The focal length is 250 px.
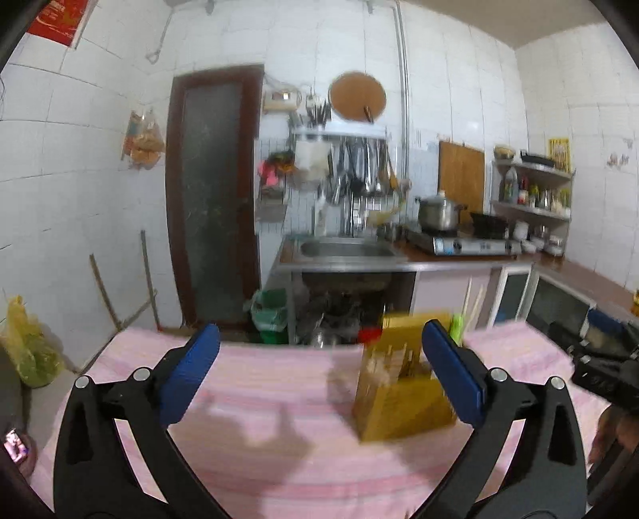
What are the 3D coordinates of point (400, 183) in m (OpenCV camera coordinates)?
(0.507, -0.450, 1.448)

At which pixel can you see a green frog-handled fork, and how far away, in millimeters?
[455,324], 299 millimeters

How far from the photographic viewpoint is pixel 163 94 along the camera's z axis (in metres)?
1.179

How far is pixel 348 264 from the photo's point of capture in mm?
1017

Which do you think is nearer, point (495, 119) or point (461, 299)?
point (461, 299)

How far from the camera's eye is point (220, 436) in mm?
254

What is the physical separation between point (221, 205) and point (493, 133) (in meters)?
2.124

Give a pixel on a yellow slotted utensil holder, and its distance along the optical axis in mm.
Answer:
[402, 398], 235 mm

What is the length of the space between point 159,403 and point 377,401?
0.793 feet

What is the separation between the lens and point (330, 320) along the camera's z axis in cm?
141.5

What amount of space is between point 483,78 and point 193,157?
2.324 metres

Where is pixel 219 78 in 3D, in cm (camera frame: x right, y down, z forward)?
(-65.4, -114.5, 120.7)

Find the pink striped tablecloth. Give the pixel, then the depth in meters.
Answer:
[279,391], 0.358 meters

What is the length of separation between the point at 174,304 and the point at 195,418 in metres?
1.638

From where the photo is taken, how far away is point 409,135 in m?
1.410

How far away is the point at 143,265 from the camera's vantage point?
1.451 metres

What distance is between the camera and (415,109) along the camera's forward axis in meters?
1.359

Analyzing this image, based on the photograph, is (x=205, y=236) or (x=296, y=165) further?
(x=205, y=236)

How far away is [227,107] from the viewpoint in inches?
50.54
